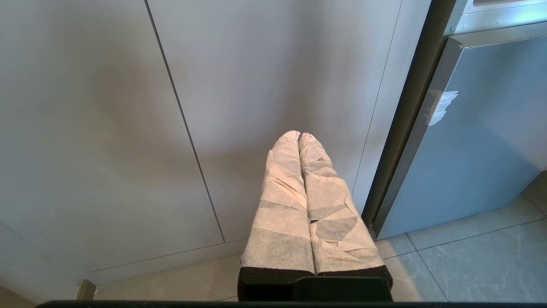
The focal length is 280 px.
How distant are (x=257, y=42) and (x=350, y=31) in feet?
0.602

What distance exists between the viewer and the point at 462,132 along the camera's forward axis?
730 mm

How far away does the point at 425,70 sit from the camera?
0.641 m

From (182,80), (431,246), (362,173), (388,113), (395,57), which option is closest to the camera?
(182,80)

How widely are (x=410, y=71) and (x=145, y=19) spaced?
59.1 centimetres

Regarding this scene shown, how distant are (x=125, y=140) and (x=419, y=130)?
68.7cm

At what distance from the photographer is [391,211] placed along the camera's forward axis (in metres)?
0.950

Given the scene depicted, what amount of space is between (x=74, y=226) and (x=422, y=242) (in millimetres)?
1165

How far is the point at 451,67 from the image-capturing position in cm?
57.6

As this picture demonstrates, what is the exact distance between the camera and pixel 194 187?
2.392 feet

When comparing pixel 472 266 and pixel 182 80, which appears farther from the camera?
pixel 472 266

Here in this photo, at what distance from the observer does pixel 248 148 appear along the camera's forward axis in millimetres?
681

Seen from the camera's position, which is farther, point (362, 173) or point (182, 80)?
point (362, 173)

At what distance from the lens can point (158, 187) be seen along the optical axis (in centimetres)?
69.2

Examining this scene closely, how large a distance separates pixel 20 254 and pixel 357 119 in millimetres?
871

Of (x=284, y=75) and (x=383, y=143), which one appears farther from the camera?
(x=383, y=143)

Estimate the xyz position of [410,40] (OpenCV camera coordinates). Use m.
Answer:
(0.293, -0.245, 0.591)

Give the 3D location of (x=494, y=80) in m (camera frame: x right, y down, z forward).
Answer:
(0.497, -0.169, 0.622)

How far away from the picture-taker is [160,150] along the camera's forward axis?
0.615 meters

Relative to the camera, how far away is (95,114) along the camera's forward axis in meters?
0.515

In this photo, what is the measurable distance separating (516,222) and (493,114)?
718 millimetres

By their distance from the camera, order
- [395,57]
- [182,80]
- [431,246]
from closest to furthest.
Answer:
[182,80]
[395,57]
[431,246]

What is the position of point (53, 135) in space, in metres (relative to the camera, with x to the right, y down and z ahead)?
(-0.404, -0.037, 0.520)
